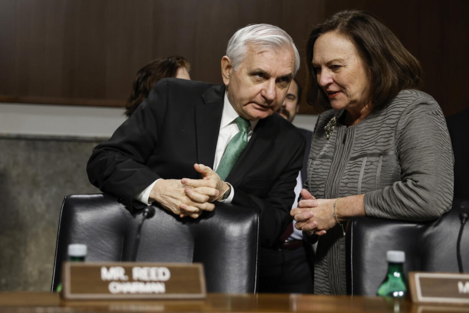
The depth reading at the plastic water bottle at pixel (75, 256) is 5.2 feet.
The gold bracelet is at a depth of 7.4 feet.
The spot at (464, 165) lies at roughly 7.9 feet from the camera.
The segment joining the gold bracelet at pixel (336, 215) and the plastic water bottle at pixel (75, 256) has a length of 2.9 feet.
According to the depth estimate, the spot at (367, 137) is 7.7 feet from the camera.
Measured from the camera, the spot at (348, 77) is 7.8 feet away.
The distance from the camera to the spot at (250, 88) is 7.9 feet.
